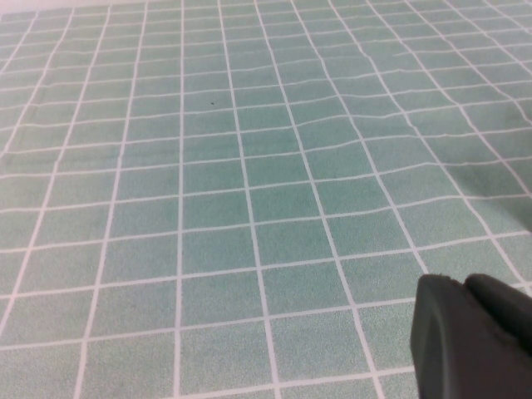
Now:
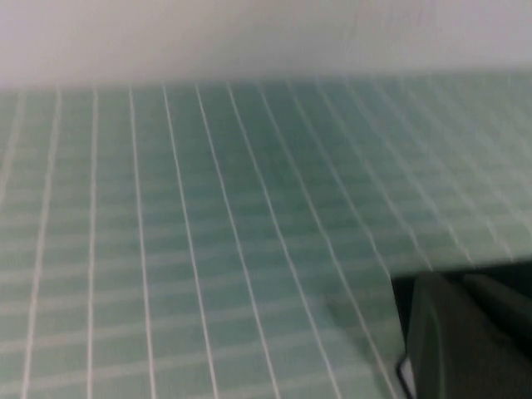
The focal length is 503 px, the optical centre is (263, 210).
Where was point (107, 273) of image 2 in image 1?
[196, 132]
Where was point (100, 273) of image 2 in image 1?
[189, 132]
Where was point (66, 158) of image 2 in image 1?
[152, 56]
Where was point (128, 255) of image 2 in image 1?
[219, 119]
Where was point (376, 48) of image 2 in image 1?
out of view
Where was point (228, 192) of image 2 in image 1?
[329, 71]
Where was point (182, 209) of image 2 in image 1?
[277, 85]
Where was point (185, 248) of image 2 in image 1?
[283, 113]
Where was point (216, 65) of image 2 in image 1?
out of view
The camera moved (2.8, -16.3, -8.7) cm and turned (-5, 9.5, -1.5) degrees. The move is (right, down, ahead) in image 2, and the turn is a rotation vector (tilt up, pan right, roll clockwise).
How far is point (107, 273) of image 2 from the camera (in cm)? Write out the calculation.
Same point in image 1: (196, 132)
Lens distortion: small
With the camera's turn undone = (196, 132) rotated by (5, -9.5, 1.5) degrees = (109, 79)
Parallax in y = 79 - 273 = -194 px
Pixels from centre = 79 - 210 = -131 px
Depth = (focal length * move down - pixels from centre * move ahead) / parallax = (503 * (-16.3) - (-131) * (-8.7)) / (-194) = (-8198.9 - 1139.7) / (-194) = -9338.6 / (-194) = 48.1 cm
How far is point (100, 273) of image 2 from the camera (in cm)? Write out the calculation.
Same point in image 1: (189, 132)
Lens distortion: small
With the camera's turn undone = (189, 132) rotated by (5, -9.5, 1.5) degrees = (101, 79)
Parallax in y = 79 - 273 = -194 px
Pixels from centre = 79 - 210 = -131 px
Depth = (focal length * move down - pixels from centre * move ahead) / parallax = (503 * (-16.3) - (-131) * (-8.7)) / (-194) = (-8198.9 - 1139.7) / (-194) = -9338.6 / (-194) = 48.1 cm
